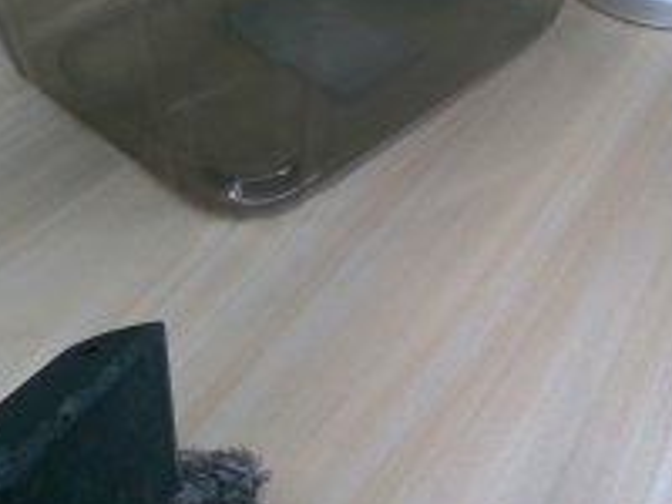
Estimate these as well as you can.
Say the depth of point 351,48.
0.205 meters
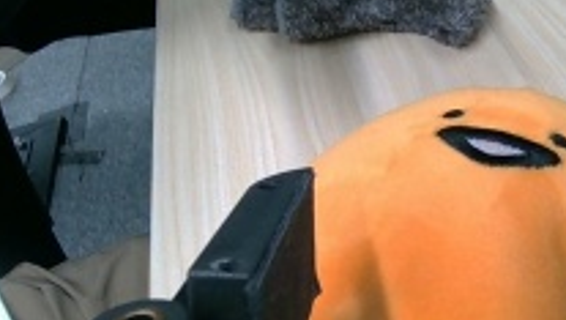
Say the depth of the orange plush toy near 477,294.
0.099 meters
